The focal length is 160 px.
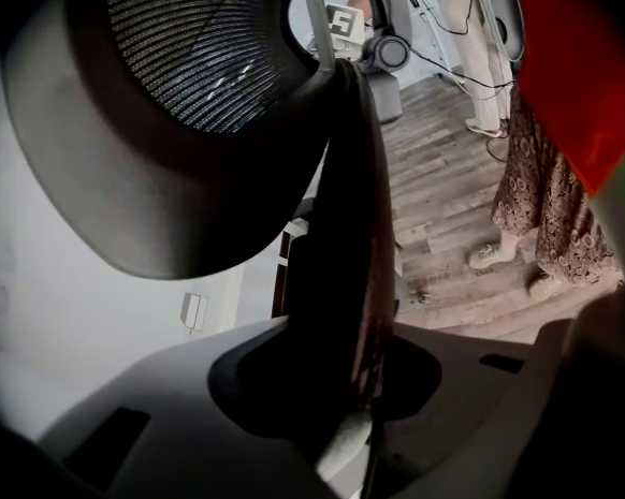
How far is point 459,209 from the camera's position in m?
0.725

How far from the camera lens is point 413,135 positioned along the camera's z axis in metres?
1.068

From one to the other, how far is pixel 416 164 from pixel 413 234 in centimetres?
58.2

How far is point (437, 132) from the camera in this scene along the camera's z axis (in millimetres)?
912

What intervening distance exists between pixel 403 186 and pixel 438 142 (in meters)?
0.499

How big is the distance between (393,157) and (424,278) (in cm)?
103.7

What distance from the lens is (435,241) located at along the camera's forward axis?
789mm

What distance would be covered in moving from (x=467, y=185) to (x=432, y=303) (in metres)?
0.757

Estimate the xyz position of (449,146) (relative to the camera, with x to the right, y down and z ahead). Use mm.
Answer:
(1007, -756, 828)

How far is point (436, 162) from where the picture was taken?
0.881 m

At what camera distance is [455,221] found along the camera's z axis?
28.63 inches

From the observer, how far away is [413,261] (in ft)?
2.800

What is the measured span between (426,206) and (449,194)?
0.166 meters

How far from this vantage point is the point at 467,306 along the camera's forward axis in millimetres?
585

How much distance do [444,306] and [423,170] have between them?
0.928m

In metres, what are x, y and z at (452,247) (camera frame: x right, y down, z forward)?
(0.766, -0.002, 0.712)

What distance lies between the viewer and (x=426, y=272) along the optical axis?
786 mm

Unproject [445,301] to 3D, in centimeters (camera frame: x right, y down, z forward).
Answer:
(68.1, 27.9, 67.5)
